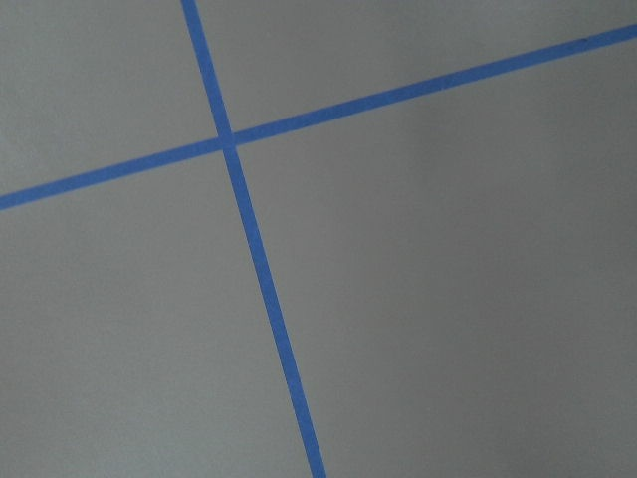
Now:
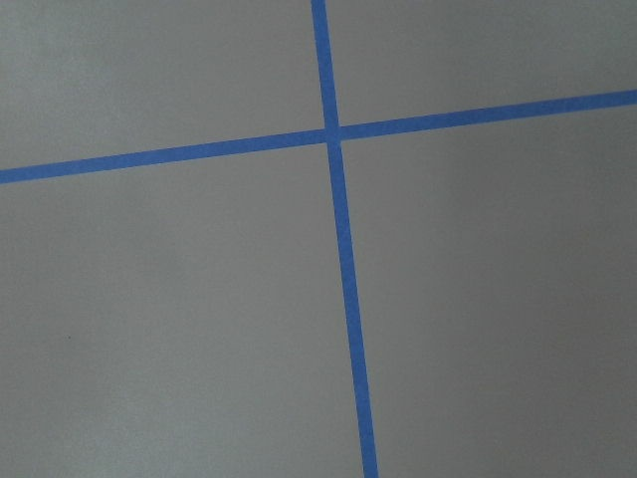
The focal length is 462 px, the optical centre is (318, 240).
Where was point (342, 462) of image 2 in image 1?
[286, 454]
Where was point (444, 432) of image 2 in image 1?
[377, 408]
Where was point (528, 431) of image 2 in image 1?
[454, 393]
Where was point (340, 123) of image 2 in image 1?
[233, 130]
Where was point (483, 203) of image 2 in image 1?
[379, 186]
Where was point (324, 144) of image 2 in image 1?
[220, 152]
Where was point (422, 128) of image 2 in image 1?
[311, 124]
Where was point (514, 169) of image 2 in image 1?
[403, 150]
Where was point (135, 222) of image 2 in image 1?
[45, 256]
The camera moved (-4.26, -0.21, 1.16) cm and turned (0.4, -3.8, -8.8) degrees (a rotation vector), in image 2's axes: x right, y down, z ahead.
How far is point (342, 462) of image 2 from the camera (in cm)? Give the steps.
Match in image 1: (286, 454)
Lens distortion: small
Without the rotation = (286, 454) rotated by (-0.4, 3.8, 8.8) degrees = (284, 452)
Parallax in x = 284 - 342 = -58 px
Pixels from centre = 284 - 318 = -34 px
Depth = (focal length * move right - pixels from centre * move ahead) / parallax = (462 * (-4.26) - (-34) * 1.16) / (-58) = (-1968.12 - (-39.44)) / (-58) = -1928.68 / (-58) = 33.3 cm
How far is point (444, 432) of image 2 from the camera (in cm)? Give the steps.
Match in image 1: (377, 408)
Lens distortion: small
Without the rotation = (377, 408) rotated by (-0.4, 3.8, 8.8) degrees = (381, 423)
Parallax in x = 381 - 444 = -63 px
Pixels from centre = 381 - 318 = 63 px
Depth = (focal length * move right - pixels from centre * move ahead) / parallax = (462 * (-4.26) - 63 * 1.16) / (-63) = (-1968.12 - 73.08) / (-63) = -2041.2 / (-63) = 32.4 cm
